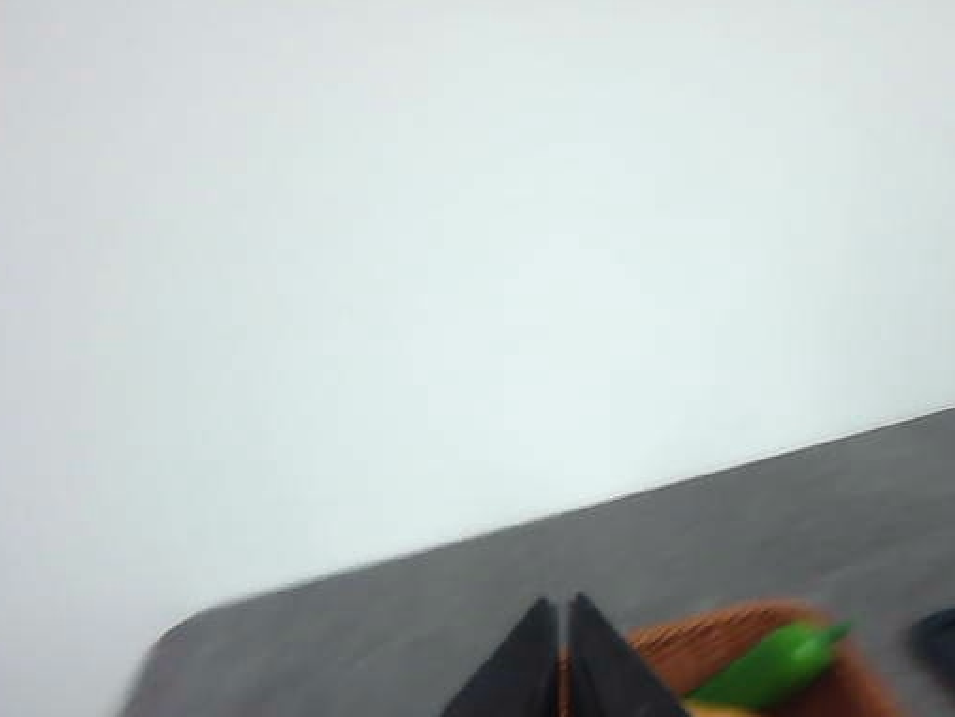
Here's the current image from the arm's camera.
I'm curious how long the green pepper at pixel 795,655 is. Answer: 75 millimetres end to end.
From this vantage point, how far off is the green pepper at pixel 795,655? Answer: The depth is 437 millimetres.
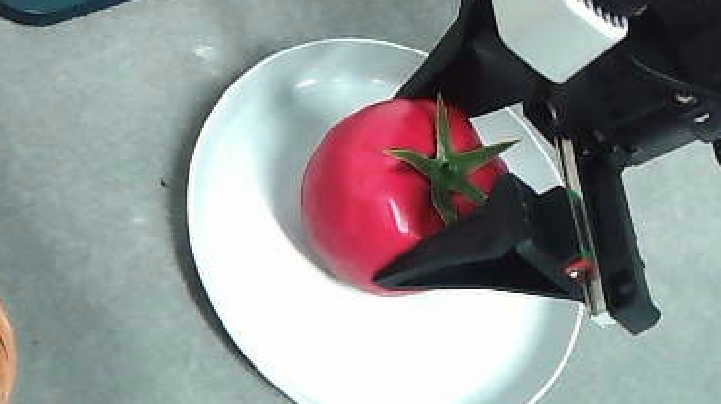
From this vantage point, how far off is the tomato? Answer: The depth is 326 millimetres.
